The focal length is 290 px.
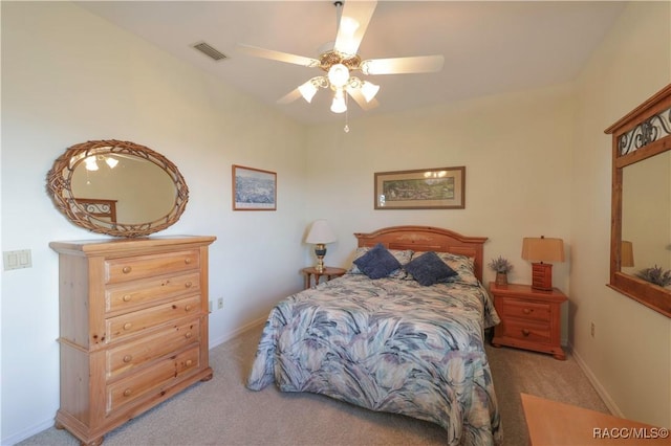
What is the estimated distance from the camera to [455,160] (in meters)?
3.69

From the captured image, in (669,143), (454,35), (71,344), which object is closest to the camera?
(669,143)

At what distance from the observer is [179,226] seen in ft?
9.01

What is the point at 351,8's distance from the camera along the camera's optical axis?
1.42 m

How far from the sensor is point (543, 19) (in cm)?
211

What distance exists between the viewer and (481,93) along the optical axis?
341 centimetres

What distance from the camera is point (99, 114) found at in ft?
7.15

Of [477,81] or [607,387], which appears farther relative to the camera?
[477,81]

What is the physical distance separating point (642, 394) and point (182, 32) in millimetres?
3948

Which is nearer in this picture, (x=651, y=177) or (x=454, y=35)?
(x=651, y=177)

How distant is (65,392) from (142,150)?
178 cm

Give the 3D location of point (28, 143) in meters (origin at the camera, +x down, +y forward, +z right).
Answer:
(-0.49, 1.84, -1.92)

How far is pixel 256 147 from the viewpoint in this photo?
144 inches

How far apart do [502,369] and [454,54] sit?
2.83 metres

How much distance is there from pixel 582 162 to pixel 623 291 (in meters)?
1.45

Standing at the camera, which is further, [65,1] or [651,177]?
[65,1]

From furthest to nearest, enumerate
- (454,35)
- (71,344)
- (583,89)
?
(583,89) → (454,35) → (71,344)

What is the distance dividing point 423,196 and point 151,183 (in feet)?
9.98

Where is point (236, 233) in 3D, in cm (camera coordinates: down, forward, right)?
(13, 339, -114)

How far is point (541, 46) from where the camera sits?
2.45 m

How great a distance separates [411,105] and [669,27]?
242 cm

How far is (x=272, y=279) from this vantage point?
3.96 metres

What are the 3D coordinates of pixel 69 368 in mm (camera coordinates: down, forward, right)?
(941, 1907, -1723)
